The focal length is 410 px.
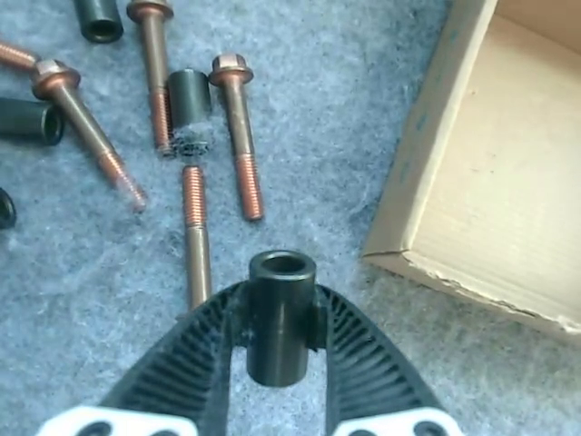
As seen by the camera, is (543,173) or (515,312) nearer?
(515,312)

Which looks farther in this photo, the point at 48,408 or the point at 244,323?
the point at 48,408

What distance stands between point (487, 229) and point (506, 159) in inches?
1.50

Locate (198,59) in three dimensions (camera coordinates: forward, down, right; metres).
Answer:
(0.197, -0.076, -0.049)

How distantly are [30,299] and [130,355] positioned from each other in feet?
0.158

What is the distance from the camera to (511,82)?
0.710 feet

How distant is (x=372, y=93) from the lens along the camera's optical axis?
20.7cm

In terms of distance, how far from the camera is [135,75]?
0.192 meters

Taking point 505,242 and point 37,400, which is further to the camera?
point 505,242

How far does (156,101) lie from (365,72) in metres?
0.103

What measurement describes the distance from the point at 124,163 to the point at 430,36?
16.7cm

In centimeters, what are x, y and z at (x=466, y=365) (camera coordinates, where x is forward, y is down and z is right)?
(19.3, 6.9, 7.8)

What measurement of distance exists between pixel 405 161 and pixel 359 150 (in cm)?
2.9

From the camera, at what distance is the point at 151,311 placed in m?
0.178

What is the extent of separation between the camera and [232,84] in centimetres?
18.7

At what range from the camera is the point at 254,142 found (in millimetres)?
195

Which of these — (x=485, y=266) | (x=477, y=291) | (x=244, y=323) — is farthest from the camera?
(x=485, y=266)

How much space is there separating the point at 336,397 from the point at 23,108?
0.171 m

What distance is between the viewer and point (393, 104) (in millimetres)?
208

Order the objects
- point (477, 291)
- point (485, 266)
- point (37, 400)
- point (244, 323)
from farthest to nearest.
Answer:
1. point (485, 266)
2. point (37, 400)
3. point (477, 291)
4. point (244, 323)

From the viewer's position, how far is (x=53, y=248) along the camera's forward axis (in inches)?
6.96

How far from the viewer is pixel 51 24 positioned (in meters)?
0.190

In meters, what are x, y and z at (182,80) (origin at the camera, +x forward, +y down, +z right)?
(0.179, -0.060, -0.052)
